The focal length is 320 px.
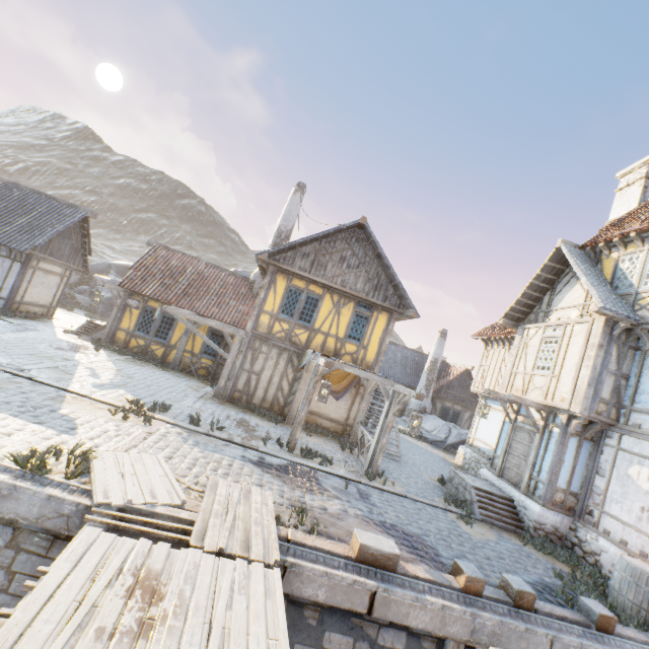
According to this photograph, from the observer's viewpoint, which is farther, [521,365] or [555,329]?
[521,365]

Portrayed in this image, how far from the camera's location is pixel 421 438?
2102cm

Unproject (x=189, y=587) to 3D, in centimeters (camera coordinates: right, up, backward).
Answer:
(-145, -283, -349)

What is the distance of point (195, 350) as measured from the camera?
52.5 ft

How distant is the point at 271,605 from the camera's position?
368 cm

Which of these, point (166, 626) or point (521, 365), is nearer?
point (166, 626)

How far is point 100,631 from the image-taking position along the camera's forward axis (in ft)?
9.03

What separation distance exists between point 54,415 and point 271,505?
509 centimetres

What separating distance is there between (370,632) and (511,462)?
29.2 ft

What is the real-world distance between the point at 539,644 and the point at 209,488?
19.6 feet

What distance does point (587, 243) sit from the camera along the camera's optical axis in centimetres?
1150

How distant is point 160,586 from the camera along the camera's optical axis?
135 inches

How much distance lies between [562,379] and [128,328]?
59.1ft

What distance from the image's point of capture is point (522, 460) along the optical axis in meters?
11.2

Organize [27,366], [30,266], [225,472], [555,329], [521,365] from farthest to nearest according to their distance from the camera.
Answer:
[30,266]
[521,365]
[555,329]
[27,366]
[225,472]

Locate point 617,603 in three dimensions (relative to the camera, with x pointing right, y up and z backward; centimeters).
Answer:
(629, -601, -698)

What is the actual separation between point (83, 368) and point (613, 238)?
1805 centimetres

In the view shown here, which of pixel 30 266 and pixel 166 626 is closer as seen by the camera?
pixel 166 626

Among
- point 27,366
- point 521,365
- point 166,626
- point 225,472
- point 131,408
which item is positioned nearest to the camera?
point 166,626

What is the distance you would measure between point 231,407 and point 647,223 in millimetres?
14907

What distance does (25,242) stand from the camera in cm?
1437

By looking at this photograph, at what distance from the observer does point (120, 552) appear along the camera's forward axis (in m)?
3.68

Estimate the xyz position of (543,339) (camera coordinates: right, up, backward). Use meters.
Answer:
(8.13, -0.55, -12.07)
